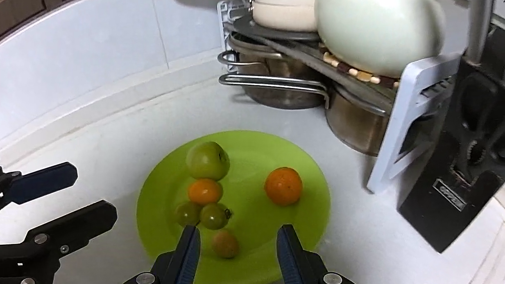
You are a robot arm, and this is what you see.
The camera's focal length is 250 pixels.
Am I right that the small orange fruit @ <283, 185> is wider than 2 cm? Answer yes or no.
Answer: yes
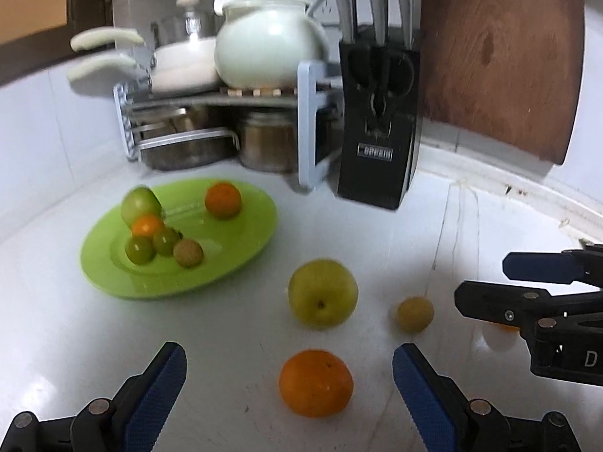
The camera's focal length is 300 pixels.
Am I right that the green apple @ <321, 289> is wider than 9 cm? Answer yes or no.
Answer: no
